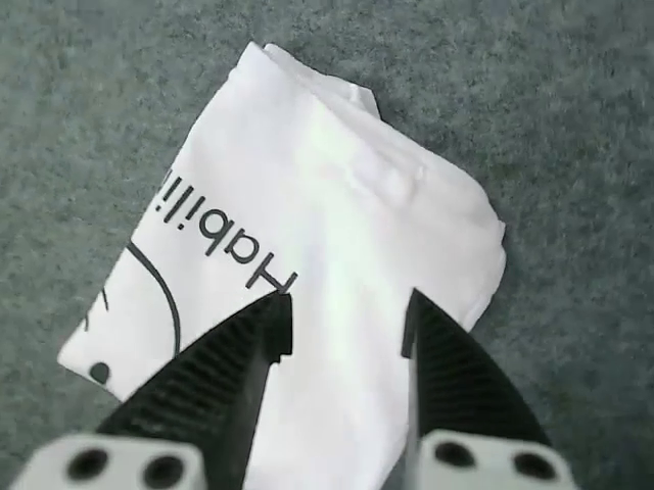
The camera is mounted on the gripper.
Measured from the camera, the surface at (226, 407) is 89 mm away.
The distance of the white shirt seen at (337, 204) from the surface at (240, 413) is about 124 mm.
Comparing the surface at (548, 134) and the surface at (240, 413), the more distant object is the surface at (548, 134).
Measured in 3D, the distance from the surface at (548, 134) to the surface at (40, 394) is 268 mm.
